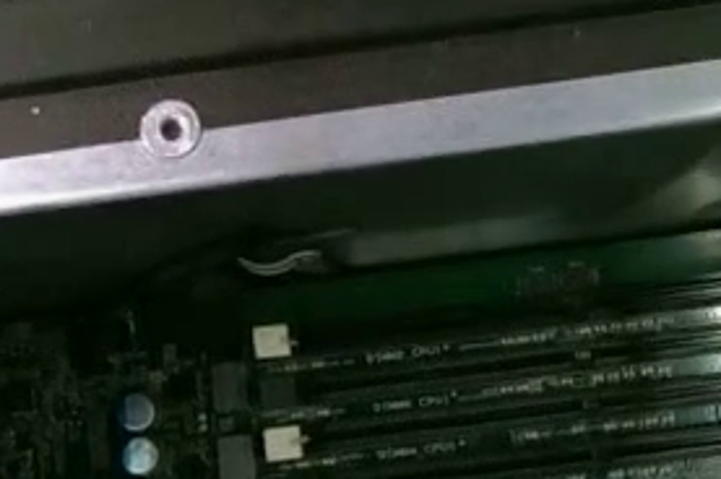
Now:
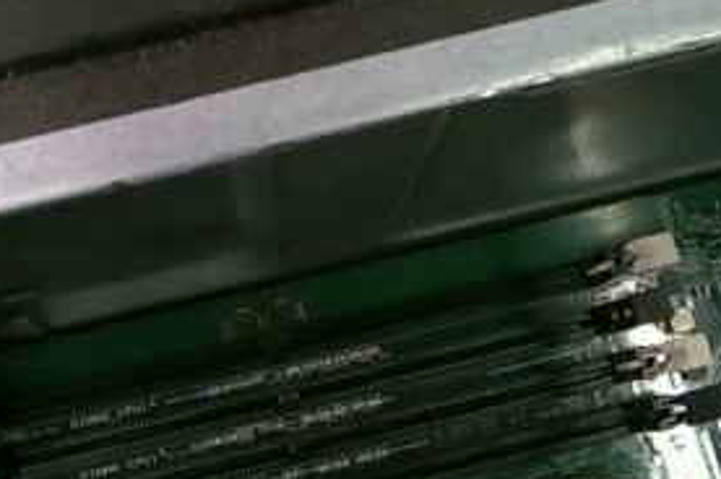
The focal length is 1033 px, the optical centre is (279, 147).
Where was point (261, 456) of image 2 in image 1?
[550, 408]
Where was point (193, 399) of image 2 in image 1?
[486, 347]
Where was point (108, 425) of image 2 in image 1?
[402, 363]
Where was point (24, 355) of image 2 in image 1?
[326, 288]
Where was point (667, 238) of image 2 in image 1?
out of view
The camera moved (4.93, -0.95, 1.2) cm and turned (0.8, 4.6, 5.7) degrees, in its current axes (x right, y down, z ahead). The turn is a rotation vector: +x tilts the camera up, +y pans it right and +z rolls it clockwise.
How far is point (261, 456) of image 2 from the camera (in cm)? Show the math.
Match in image 1: (550, 408)
Lens distortion: small
Corrected for the turn = (550, 408) rotated by (-0.8, -4.6, -5.7) degrees = (489, 395)
Shift in x = 489 - 261 = 228 px
Pixels from centre = 489 - 279 = 210 px
Depth = (focal length · move right - pixels from centre · move ahead) / shift = (1033 · 4.93 - 210 · 1.2) / 228 = (5092.69 - 252) / 228 = 4840.69 / 228 = 21.2 cm
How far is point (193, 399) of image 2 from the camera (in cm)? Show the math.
Match in image 1: (486, 347)
Lens distortion: small
Corrected for the turn = (486, 347) rotated by (-0.8, -4.6, -5.7) degrees = (421, 342)
Shift in x = 421 - 193 = 228 px
Pixels from centre = 421 - 279 = 142 px
Depth = (focal length · move right - pixels from centre · move ahead) / shift = (1033 · 4.93 - 142 · 1.2) / 228 = (5092.69 - 170.4) / 228 = 4922.29 / 228 = 21.6 cm
